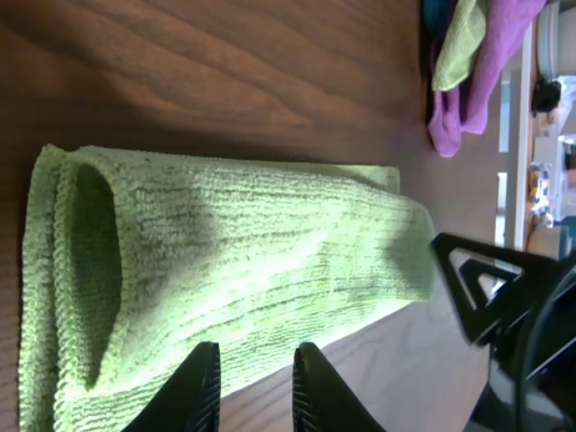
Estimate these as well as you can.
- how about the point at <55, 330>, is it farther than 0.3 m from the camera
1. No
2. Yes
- 1
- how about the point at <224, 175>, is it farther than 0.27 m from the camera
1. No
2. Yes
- 1
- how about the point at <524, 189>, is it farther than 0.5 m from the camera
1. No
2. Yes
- 2
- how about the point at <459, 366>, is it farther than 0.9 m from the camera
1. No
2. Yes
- 1
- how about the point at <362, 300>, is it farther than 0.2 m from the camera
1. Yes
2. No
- 1
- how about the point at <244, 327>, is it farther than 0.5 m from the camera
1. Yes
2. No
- 2
